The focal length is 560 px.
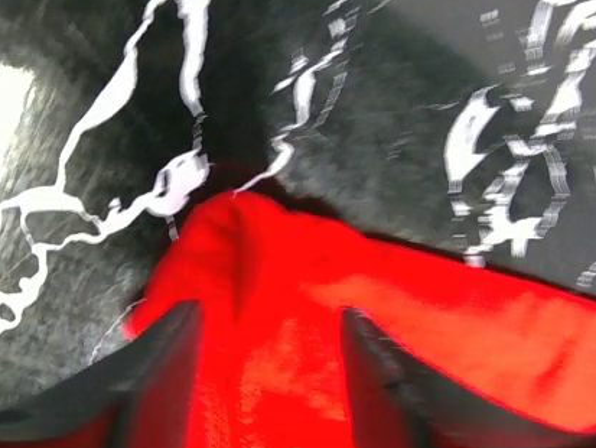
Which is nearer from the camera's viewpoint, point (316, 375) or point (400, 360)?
point (400, 360)

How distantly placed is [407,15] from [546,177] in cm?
7.3

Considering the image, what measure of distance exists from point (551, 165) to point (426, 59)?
0.194 ft

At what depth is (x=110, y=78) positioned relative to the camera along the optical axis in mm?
140

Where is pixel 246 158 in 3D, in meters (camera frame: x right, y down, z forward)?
(-0.015, -0.018, 0.157)

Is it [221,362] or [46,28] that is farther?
[221,362]

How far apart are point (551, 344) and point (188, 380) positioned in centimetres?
14.0

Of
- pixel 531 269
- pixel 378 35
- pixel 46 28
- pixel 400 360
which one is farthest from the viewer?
pixel 531 269

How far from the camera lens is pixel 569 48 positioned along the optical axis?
17.2cm

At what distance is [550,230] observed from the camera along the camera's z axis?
19.5 centimetres

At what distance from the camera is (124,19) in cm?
13.6

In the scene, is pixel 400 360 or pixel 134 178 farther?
pixel 134 178

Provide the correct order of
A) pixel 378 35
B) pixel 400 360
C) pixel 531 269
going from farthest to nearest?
pixel 531 269
pixel 378 35
pixel 400 360

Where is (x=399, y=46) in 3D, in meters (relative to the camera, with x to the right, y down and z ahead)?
(0.028, -0.049, 0.158)

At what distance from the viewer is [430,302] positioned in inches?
7.10

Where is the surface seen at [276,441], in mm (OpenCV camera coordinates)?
(-7, 72, 183)

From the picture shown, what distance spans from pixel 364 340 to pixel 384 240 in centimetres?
6.5

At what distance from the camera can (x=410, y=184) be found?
0.17m

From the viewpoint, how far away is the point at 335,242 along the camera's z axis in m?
0.17

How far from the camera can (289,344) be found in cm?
17.0

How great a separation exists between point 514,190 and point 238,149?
9.2 cm

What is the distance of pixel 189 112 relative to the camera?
0.15 metres
